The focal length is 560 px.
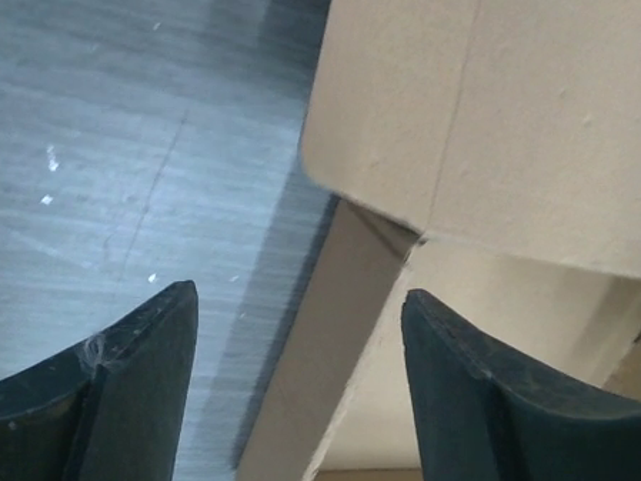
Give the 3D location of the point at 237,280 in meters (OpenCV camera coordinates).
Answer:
(-0.039, 0.019, 0.261)

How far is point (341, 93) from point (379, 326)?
0.297ft

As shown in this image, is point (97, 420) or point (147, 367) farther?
point (147, 367)

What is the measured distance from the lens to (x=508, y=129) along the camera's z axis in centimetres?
20.7

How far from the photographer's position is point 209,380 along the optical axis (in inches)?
11.18

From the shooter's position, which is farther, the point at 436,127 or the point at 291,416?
the point at 291,416

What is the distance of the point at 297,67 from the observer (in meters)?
0.220

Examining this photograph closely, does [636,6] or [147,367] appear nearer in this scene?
[147,367]

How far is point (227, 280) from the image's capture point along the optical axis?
0.259m

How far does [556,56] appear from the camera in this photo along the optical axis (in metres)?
0.210

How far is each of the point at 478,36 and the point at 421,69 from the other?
26mm

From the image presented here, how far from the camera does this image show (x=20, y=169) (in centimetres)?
20.4

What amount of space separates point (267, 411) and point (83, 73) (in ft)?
0.616

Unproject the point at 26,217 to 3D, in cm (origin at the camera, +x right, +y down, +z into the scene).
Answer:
(-11.5, -0.9, 21.4)

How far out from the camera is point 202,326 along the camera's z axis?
266 millimetres

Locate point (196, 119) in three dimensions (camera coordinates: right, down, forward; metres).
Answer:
(-0.049, -0.048, 0.217)

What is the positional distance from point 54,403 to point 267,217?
183 millimetres

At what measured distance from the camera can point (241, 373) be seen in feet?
0.949

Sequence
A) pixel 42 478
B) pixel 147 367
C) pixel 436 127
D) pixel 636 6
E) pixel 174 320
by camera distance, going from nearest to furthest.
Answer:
pixel 42 478, pixel 147 367, pixel 174 320, pixel 436 127, pixel 636 6

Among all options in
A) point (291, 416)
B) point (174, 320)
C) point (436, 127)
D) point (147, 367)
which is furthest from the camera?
point (291, 416)

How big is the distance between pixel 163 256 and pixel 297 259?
0.062 m

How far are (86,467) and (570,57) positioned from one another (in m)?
0.213

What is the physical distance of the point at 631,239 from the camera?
0.248 meters
